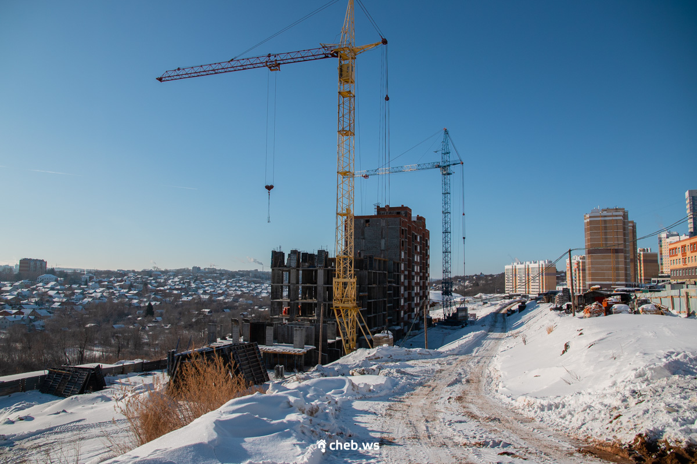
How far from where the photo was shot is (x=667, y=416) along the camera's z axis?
7031mm

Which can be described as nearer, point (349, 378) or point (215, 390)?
point (215, 390)

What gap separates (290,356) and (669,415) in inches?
1242

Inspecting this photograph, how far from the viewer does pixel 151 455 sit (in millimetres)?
5262

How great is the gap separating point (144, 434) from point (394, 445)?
16.4ft

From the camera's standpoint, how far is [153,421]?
24.7 ft

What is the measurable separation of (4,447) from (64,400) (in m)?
8.10

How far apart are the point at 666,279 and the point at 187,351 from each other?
281 ft

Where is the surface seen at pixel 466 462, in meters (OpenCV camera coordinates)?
(2.09, 4.09, 6.65)

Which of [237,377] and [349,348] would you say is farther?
[349,348]

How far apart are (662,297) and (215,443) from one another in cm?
4104

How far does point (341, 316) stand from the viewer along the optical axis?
43.8m

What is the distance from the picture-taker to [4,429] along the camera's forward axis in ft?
54.6

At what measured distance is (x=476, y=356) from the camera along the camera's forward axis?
2384 cm

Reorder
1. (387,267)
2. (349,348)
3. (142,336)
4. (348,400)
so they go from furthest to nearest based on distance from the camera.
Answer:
(142,336) → (387,267) → (349,348) → (348,400)

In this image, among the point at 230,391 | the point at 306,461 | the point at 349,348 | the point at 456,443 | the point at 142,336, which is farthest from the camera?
the point at 142,336

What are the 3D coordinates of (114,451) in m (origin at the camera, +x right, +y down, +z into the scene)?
(-4.81, 4.52, 7.71)

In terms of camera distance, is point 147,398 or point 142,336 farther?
point 142,336

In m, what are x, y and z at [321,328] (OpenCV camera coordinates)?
(-2.49, 8.92, 34.62)

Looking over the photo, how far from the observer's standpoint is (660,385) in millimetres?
8375

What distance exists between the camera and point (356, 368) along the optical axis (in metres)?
19.7

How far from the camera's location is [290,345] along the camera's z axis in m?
38.2

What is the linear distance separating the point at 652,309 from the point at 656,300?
585 inches
